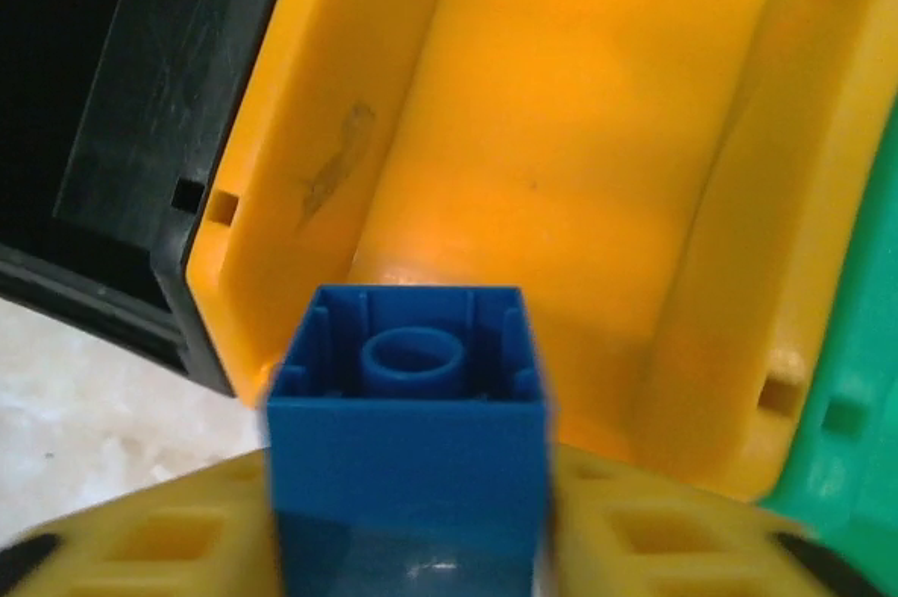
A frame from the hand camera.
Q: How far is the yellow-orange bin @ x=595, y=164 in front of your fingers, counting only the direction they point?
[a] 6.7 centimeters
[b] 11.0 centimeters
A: b
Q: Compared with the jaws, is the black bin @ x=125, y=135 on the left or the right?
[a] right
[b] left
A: b
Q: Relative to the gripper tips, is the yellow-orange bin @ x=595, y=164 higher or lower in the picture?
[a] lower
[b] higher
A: b
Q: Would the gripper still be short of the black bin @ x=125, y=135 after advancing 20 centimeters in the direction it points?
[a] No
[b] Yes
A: a
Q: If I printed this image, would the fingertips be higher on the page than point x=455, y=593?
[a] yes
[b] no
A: a
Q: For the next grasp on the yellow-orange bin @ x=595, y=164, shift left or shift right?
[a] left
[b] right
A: b
